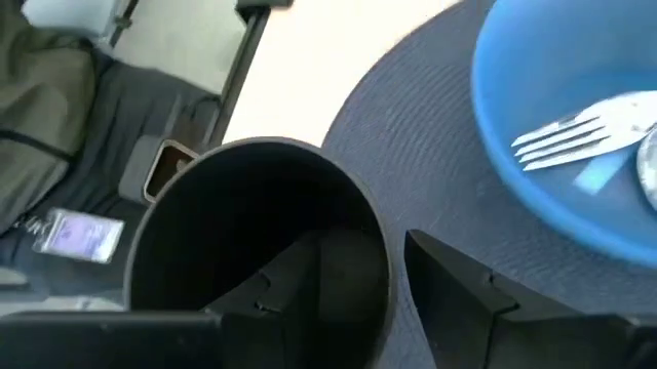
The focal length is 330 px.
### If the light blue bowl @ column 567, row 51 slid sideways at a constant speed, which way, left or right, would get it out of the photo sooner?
right

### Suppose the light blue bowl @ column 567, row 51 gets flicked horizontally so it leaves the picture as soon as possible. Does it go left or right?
right

